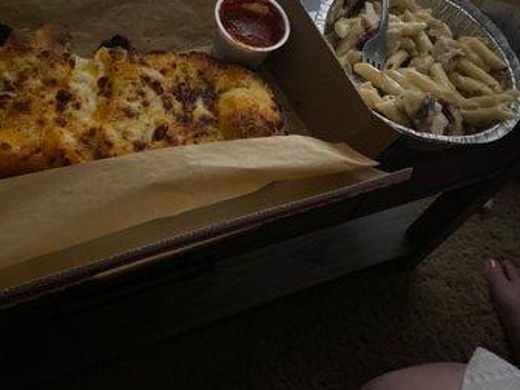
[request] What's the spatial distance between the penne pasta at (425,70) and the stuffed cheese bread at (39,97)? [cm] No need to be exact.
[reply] It comes to 30 cm.
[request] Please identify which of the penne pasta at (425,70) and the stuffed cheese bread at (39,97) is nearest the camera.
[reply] The stuffed cheese bread, it seems.
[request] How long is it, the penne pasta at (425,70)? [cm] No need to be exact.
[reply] Maybe 16 cm.
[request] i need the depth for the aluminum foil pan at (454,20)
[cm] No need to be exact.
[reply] Its depth is about 67 cm.
